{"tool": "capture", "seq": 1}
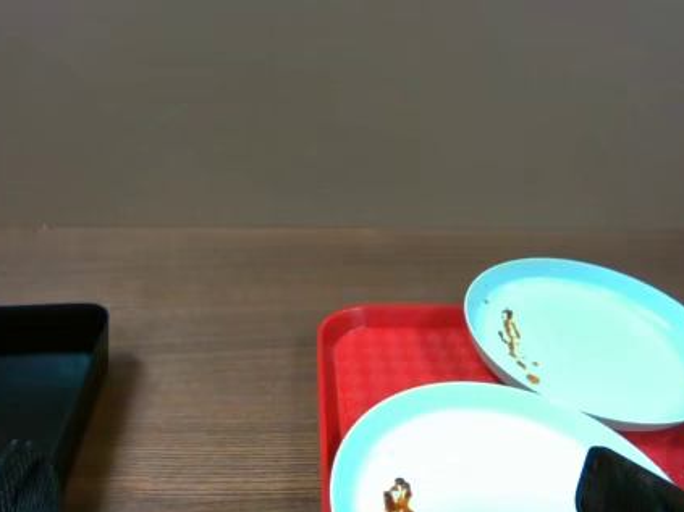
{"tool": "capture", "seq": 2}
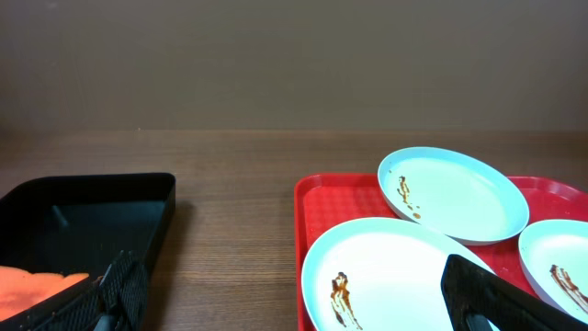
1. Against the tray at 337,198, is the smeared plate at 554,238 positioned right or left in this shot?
right
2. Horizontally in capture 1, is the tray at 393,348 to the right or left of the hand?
right
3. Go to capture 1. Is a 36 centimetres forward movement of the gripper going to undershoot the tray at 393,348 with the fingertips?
no
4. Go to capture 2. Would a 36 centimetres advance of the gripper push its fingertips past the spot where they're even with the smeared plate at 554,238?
yes
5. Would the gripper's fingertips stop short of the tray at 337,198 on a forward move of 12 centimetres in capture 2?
yes
